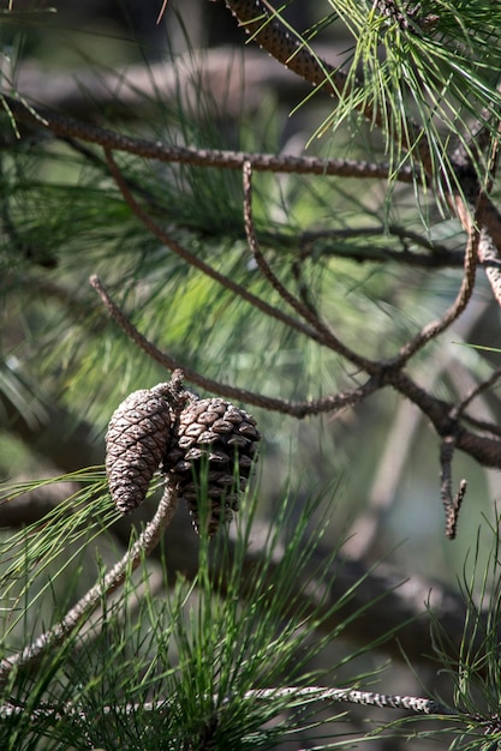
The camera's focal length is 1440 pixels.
<question>I want to know how far the brown pine cone located at <212, 454> is from the camera.
[A] 166.5 centimeters
[B] 82.2 centimeters</question>
<answer>[B] 82.2 centimeters</answer>
<question>I want to know how far the pair of pine cones is from the camera.
[A] 40.1 centimeters
[B] 83.4 centimeters
[C] 19.3 centimeters
[D] 9.3 centimeters</question>
<answer>[B] 83.4 centimeters</answer>
<question>I want to know how far the spot at pixel <491, 232> is from the camera.
[A] 51.8 centimeters
[B] 102.7 centimeters</question>
<answer>[B] 102.7 centimeters</answer>
<question>I want to know how far the thin branch located at <225, 388> is from the camera.
[A] 25.1 centimeters
[B] 48.2 centimeters
[C] 13.1 centimeters
[D] 92.3 centimeters</question>
<answer>[D] 92.3 centimeters</answer>
<question>I want to know how far the spot at pixel <395, 44> is from the camera.
[A] 421.6 centimeters
[B] 87.9 centimeters
[C] 192.5 centimeters
[D] 923.7 centimeters</question>
<answer>[B] 87.9 centimeters</answer>
<question>I want to know how far the spot at pixel <496, 58> is from the camera.
[A] 922.7 centimeters
[B] 425.3 centimeters
[C] 196.1 centimeters
[D] 90.4 centimeters</question>
<answer>[D] 90.4 centimeters</answer>
